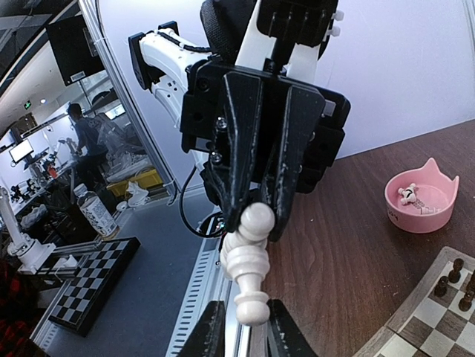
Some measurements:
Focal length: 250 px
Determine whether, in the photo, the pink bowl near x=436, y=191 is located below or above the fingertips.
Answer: Above
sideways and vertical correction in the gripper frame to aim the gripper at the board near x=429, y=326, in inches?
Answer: Right 7.9 inches and down 5.3 inches
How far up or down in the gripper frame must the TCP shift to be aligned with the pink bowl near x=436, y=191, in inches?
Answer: Down 3.2 inches
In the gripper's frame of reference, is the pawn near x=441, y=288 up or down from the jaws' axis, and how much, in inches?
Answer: Down 4.3 inches
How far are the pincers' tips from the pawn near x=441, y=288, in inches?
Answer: Approximately 10.2 inches
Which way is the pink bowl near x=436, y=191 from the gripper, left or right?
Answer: Right
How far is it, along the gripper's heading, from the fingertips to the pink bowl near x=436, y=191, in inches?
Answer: Approximately 10.0 inches
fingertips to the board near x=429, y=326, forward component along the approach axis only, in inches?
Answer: Approximately 1.7 inches
